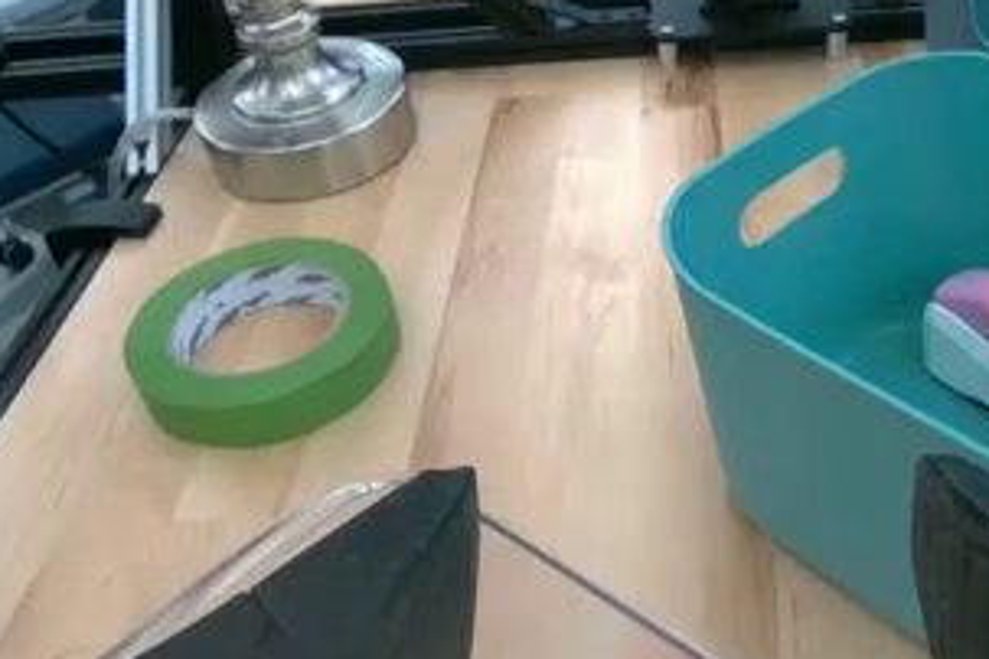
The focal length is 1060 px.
Would you need to add to the green tape roll's x-coordinate to reach the centre's x?
Answer: yes
Sorting the image centre and the green tape roll by x descending, which comes first, the object or the centre?
Answer: the centre
